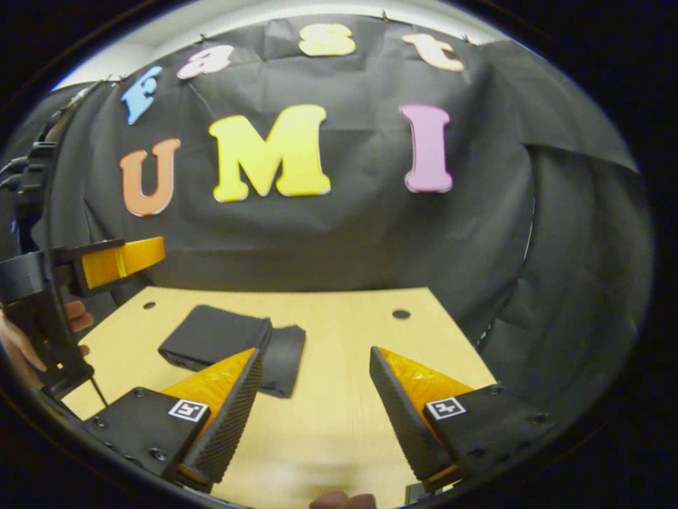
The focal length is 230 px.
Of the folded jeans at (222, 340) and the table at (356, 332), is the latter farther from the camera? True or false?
True
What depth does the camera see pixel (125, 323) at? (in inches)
18.8 inches
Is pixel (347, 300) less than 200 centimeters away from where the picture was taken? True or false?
True
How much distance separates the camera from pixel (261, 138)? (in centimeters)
55.4 centimeters
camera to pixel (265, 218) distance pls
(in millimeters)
625 millimeters
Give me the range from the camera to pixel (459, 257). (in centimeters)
70.9 centimeters
